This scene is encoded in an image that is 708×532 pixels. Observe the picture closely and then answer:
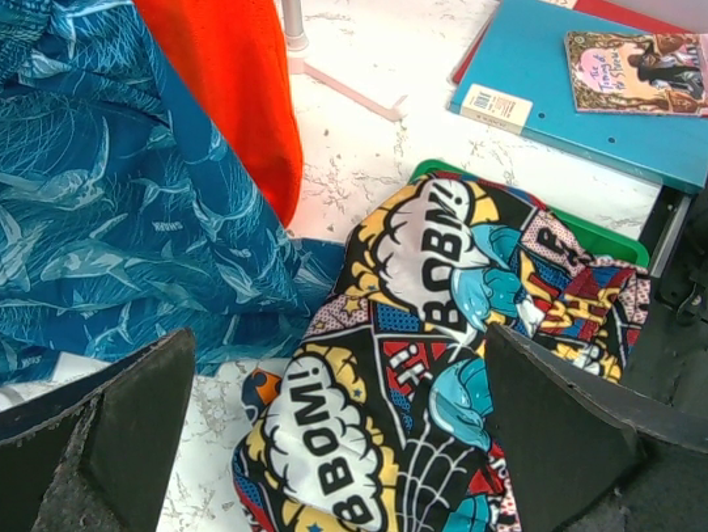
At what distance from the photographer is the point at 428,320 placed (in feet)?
1.296

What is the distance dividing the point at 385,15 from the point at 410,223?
0.435m

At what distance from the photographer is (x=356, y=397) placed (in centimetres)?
37.1

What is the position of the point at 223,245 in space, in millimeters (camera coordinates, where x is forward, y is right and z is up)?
(360, -92, 14)

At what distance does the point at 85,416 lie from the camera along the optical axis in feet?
0.281

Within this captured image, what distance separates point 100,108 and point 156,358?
218mm

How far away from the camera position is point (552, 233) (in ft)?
1.609

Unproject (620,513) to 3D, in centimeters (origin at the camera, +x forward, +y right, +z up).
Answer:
(7.6, 4.0, -3.7)

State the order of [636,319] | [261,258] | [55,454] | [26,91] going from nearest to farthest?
1. [55,454]
2. [26,91]
3. [261,258]
4. [636,319]

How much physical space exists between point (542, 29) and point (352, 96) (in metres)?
0.281

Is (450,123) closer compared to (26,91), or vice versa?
(26,91)

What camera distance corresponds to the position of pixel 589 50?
0.677 m

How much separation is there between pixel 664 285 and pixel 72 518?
0.602m

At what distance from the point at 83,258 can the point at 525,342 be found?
1.288ft

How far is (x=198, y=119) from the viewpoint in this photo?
0.277m

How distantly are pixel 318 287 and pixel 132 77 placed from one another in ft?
0.953

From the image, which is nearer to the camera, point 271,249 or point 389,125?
point 271,249

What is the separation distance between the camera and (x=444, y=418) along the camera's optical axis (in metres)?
0.373

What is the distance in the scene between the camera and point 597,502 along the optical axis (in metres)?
0.083

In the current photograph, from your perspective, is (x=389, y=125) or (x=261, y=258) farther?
(x=389, y=125)

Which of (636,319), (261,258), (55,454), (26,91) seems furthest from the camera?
(636,319)

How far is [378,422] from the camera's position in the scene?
14.38 inches

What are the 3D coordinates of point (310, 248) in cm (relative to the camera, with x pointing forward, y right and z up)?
(54.8, -4.6, 1.9)
